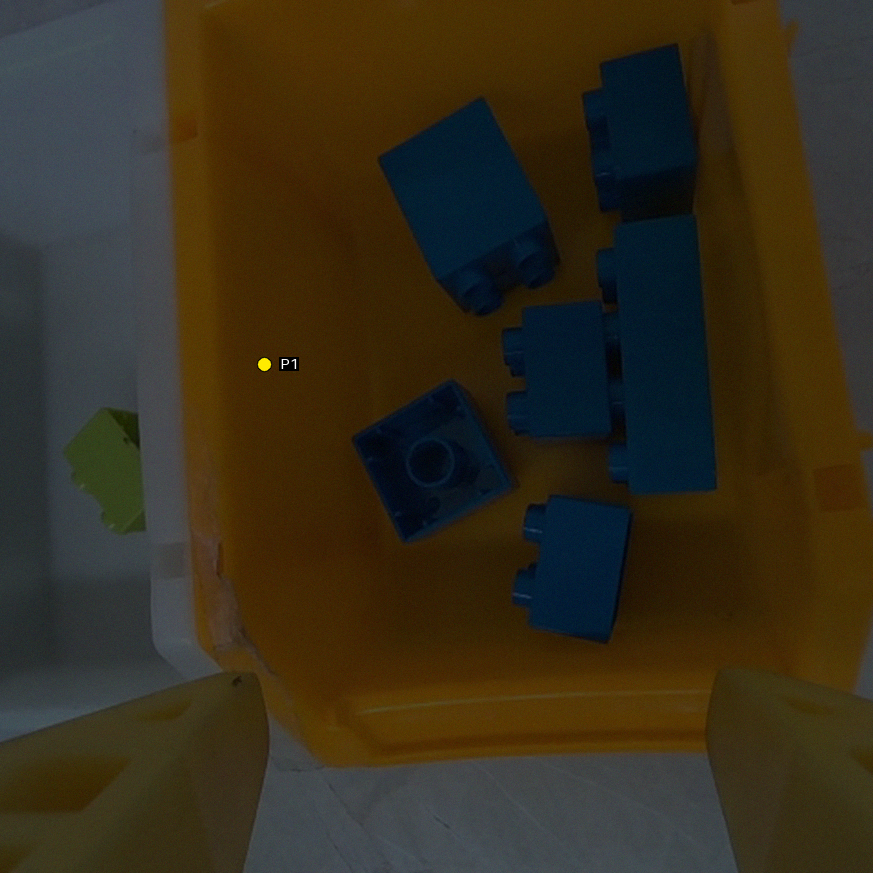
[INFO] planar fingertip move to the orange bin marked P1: 2 in left and 1 in up
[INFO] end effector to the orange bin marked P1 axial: 3 in
